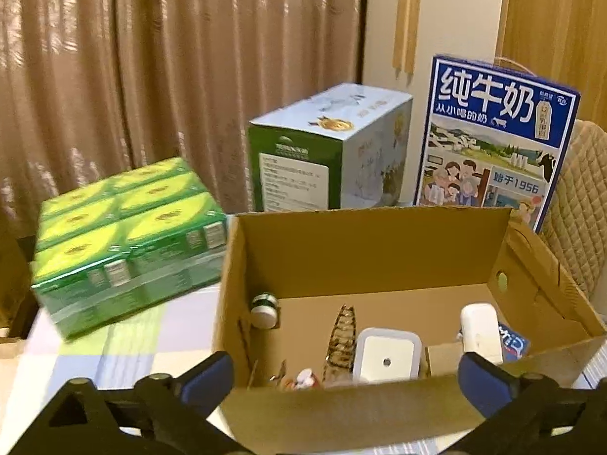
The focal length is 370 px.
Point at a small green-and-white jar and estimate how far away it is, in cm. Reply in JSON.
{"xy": [264, 309], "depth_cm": 40.7}
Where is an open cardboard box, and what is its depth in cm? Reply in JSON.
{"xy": [367, 258], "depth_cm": 43.5}
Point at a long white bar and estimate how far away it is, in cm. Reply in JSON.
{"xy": [478, 330], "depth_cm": 33.9}
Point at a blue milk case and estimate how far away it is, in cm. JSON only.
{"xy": [495, 140], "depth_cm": 50.3}
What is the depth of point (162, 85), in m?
1.065
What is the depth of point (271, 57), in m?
1.119
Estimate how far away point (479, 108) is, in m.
0.486
